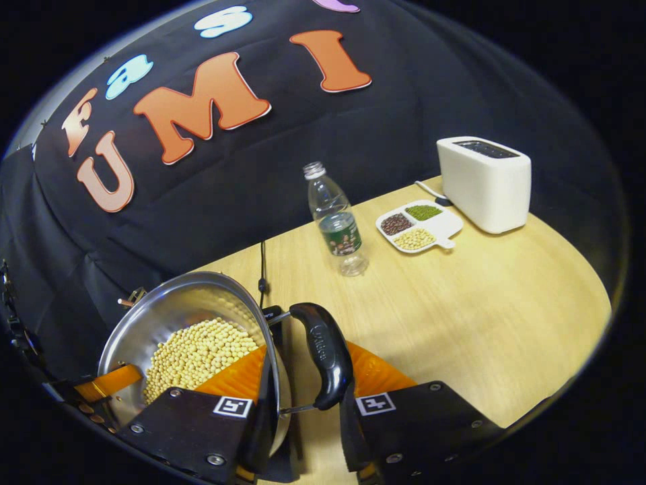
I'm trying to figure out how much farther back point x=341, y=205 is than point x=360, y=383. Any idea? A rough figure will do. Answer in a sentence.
The additional distance from the camera to point x=341, y=205, beyond point x=360, y=383, is 9in.
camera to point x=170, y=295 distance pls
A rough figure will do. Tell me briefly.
From the viewpoint of this photo, point x=170, y=295 is 8in away.
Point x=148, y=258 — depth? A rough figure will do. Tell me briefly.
By my estimate, point x=148, y=258 is 22in from the camera.
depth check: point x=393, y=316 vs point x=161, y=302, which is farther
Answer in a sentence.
Ranking point x=393, y=316 and point x=161, y=302 by depth, the farther comes out as point x=393, y=316.
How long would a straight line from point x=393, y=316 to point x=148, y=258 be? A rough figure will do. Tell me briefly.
The real-world distance between point x=393, y=316 and point x=148, y=258 is approximately 29in.
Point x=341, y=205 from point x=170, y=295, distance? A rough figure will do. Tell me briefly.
Measured in 3D, the distance from point x=341, y=205 to point x=170, y=295 is 10in.
